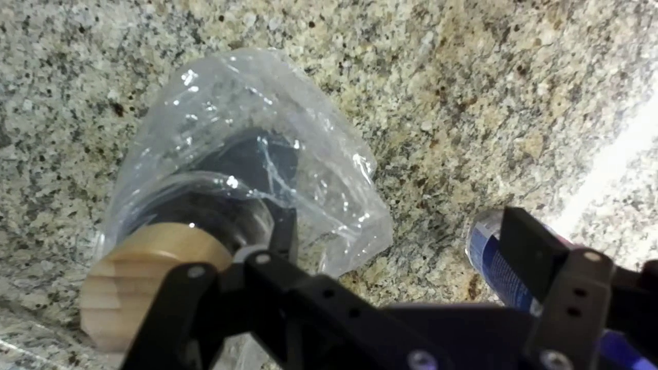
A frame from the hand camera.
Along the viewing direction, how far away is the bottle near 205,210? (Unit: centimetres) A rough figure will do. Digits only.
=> 16
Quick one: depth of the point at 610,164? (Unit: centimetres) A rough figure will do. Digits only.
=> 35
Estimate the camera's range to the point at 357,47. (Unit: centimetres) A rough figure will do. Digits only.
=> 32
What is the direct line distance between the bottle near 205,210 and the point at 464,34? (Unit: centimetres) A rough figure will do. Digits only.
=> 27
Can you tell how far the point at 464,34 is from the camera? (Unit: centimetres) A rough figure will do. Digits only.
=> 32
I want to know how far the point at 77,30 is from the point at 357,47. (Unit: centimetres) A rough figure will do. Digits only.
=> 23
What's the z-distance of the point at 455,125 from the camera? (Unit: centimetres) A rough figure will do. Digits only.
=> 34
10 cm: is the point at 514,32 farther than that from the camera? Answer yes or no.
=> yes
